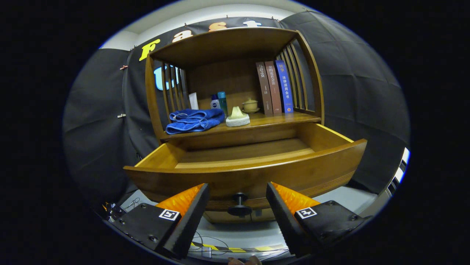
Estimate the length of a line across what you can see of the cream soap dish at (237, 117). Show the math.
Physical span ≈ 6.1 cm
Edge pixels: (228, 116), (249, 116)
Apparent span = 249 - 228 = 21 px
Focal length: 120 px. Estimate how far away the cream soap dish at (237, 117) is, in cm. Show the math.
Depth = focal length · physical span / apparent span = 120 · 6.1 / 21 = 34.9 cm
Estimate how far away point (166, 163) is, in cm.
33.8
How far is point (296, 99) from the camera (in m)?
0.462
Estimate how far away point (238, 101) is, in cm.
62.8
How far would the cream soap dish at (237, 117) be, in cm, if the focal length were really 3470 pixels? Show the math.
Depth = focal length · physical span / apparent span = 3470 · 6.1 / 21 = 1008.0 cm
